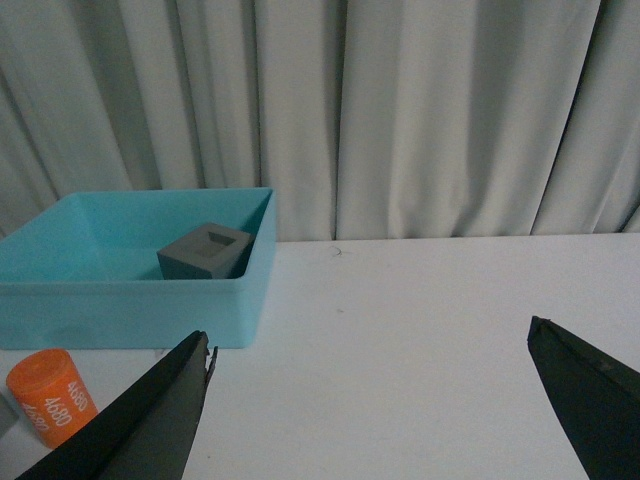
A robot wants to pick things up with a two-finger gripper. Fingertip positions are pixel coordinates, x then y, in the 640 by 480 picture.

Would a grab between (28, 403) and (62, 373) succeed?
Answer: No

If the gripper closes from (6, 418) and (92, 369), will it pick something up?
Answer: Yes

